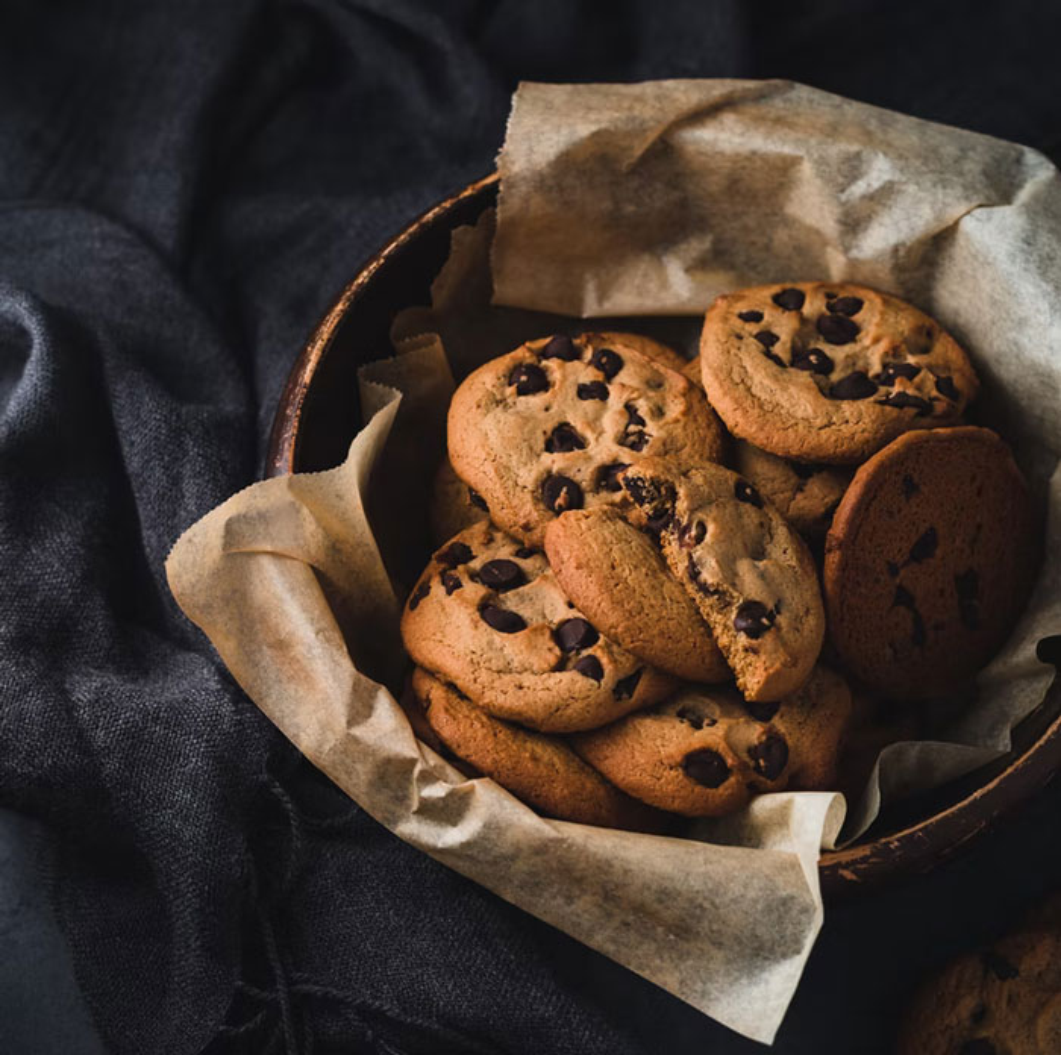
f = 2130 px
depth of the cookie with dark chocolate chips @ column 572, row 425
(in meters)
Approximately 0.519 meters

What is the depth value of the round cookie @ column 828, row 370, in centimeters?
Approximately 52.3 centimeters

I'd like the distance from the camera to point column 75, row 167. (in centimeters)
Approximately 64.7 centimeters

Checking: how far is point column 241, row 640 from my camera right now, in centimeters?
Approximately 49.6 centimeters

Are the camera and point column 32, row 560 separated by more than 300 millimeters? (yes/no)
Yes

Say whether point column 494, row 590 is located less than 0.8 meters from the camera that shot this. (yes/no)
Yes

